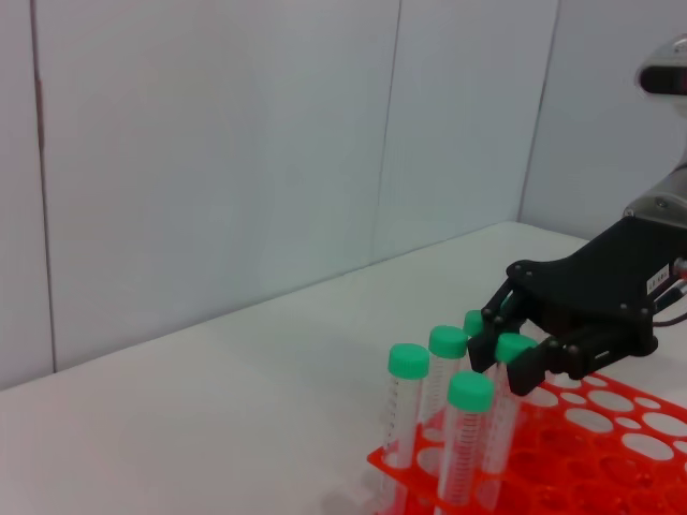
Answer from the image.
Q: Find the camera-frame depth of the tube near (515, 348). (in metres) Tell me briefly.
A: It's 0.339 meters away.
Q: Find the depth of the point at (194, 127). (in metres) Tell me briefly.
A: It's 0.546 meters away.
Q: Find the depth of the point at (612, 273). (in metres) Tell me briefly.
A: It's 0.367 meters away.
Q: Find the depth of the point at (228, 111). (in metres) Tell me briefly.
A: It's 0.565 meters away.
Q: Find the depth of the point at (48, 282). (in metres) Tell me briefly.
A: It's 0.495 meters away.
